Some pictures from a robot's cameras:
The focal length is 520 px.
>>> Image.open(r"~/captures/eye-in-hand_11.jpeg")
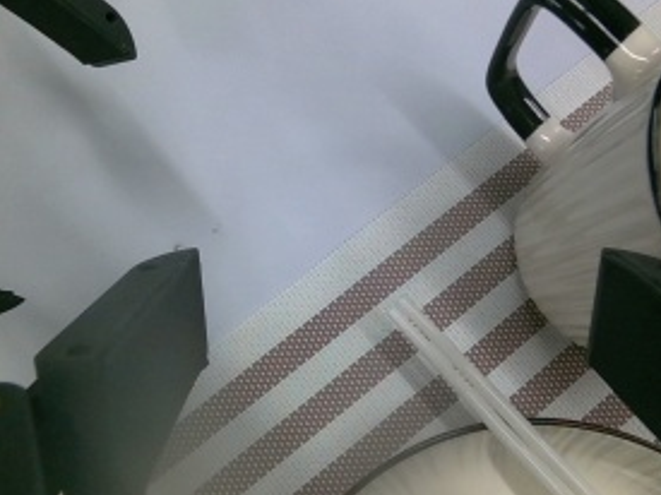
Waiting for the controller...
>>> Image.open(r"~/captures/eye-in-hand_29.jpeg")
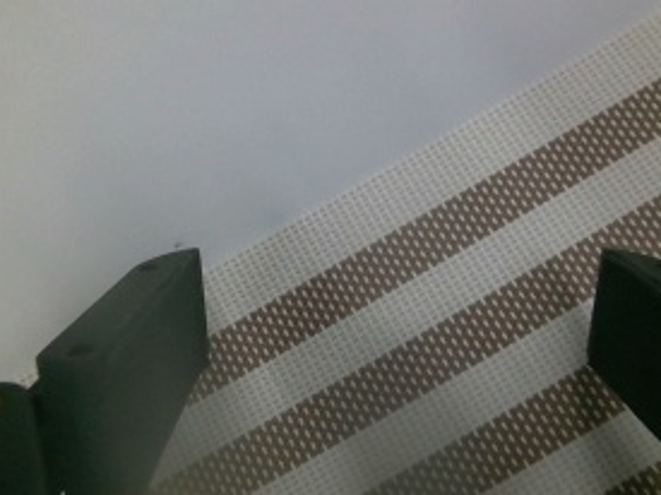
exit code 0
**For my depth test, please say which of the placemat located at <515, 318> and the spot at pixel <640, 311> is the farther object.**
The placemat located at <515, 318>

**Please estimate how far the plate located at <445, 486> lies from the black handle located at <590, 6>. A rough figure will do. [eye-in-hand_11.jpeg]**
Approx. 0.15 meters

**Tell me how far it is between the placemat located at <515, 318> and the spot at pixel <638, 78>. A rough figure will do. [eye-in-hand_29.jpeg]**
Approx. 0.06 meters

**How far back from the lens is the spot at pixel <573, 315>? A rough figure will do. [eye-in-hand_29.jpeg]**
Approx. 0.11 meters

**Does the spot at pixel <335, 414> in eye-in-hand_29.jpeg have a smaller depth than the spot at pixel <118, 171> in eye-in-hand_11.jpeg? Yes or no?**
Yes

